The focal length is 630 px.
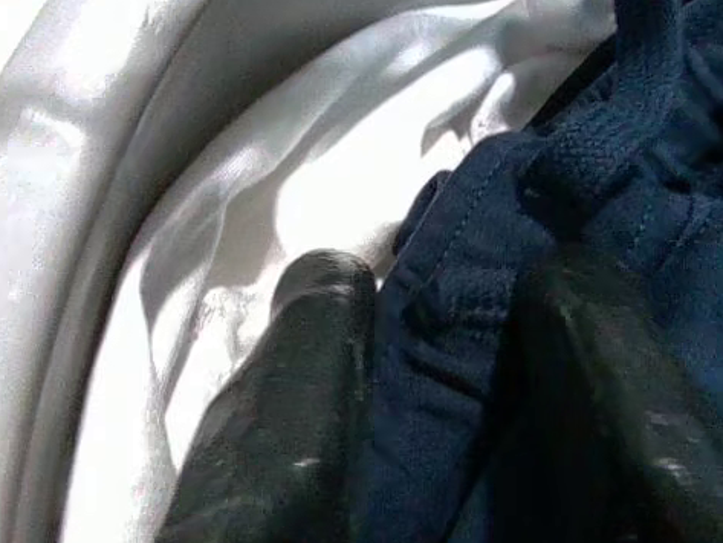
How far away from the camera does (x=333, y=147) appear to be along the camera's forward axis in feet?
0.41

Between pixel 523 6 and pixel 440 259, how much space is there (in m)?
0.07

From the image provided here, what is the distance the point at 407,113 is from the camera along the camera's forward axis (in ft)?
0.43

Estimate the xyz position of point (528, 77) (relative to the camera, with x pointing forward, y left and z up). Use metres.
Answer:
(0.130, -0.036, 0.042)

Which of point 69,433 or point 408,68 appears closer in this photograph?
point 69,433

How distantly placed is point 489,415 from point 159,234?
0.06 meters

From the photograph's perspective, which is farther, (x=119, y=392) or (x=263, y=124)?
(x=263, y=124)

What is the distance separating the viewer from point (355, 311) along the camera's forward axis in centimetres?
8.3

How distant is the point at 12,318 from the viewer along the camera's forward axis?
0.231 feet

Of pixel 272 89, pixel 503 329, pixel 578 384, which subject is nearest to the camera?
pixel 578 384

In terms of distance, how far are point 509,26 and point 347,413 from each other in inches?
4.00

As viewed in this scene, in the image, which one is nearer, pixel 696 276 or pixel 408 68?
pixel 696 276

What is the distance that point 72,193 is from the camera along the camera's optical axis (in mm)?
73

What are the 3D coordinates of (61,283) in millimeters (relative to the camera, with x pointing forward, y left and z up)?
(73, 34, -1)

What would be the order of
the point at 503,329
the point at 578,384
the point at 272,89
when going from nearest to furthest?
the point at 578,384, the point at 503,329, the point at 272,89

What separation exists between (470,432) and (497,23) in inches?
3.52

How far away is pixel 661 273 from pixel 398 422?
50 mm

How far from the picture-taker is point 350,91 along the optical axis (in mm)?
127

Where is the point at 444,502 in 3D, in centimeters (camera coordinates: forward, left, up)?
(9.4, -1.3, -3.5)

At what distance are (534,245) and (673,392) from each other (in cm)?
3.9

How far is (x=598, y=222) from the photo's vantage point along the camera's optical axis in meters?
0.10

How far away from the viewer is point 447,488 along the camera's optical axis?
3.71 inches

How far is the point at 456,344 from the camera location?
9.5 cm
